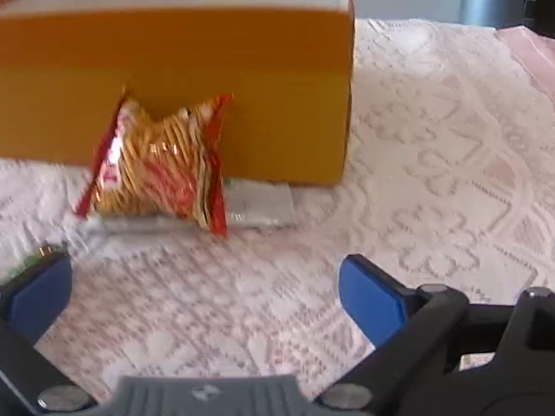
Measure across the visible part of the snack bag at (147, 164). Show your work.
Actual span ≈ 7.1 cm
Edges: (97, 164), (220, 166)
Span in pixels = sqrt((220 - 97)^2 + (166 - 164)^2) = 123 px
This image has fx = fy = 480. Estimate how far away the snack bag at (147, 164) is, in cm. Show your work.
Distance = focal length * actual span / span in pixels = 480 * 7.1 / 123 = 27.7 cm
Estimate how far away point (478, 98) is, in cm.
39.8
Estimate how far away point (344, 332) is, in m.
0.218
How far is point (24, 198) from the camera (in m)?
0.321
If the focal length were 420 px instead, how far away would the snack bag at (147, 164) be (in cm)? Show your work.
Distance = focal length * actual span / span in pixels = 420 * 7.1 / 123 = 24.2 cm
